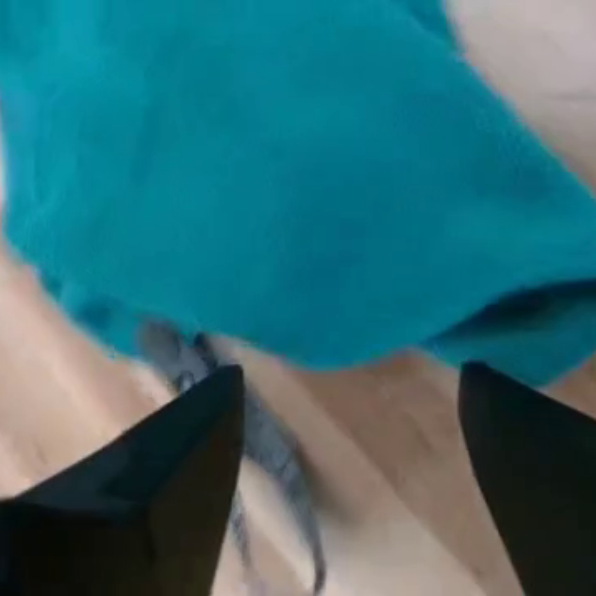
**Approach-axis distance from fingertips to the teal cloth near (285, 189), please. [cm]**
2.7 cm

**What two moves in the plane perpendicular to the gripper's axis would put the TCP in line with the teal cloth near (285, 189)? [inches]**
0.6 in to the left / 1.4 in up

